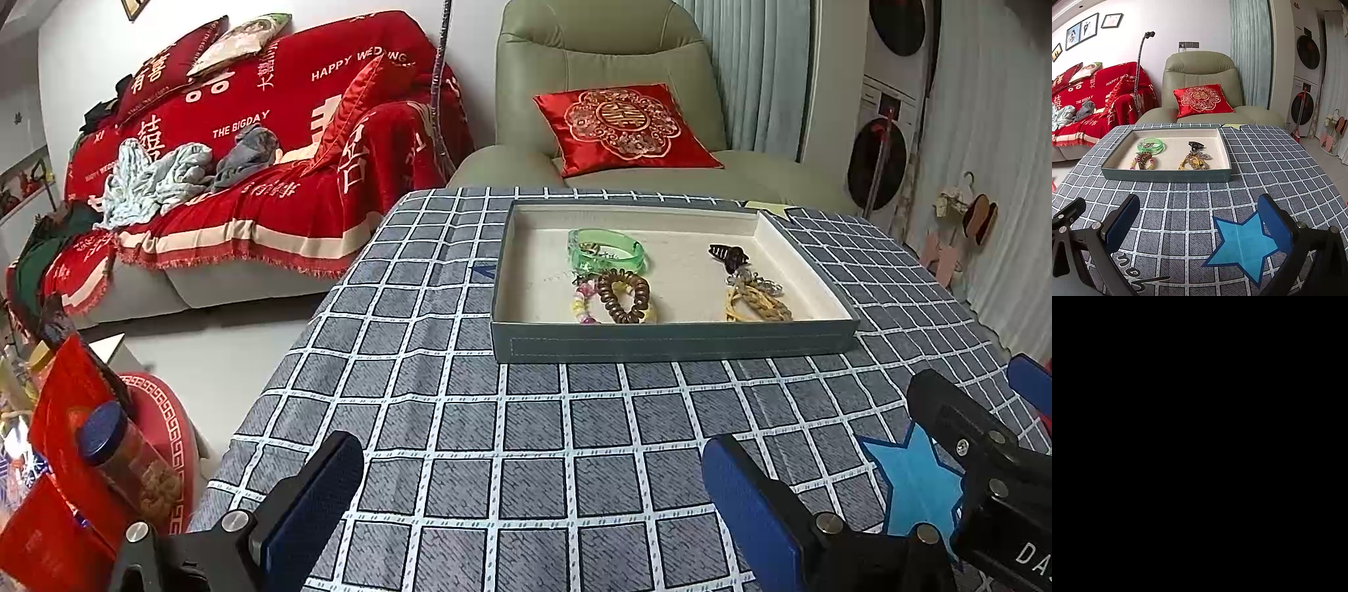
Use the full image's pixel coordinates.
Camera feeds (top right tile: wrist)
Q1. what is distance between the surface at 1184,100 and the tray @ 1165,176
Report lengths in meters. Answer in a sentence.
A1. The distance from the surface at 1184,100 to the tray @ 1165,176 is 0.876 m.

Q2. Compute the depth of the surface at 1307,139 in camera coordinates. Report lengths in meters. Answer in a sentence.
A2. The surface at 1307,139 sits 1.800 m from the camera.

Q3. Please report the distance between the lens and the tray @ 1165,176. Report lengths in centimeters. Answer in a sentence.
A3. In this image, the depth of the tray @ 1165,176 is roughly 27.0 cm.

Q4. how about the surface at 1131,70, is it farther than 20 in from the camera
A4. yes

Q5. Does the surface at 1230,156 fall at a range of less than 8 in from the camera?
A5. no

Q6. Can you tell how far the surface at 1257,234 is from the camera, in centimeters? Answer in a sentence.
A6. The surface at 1257,234 appears at a camera distance of 17.8 cm.

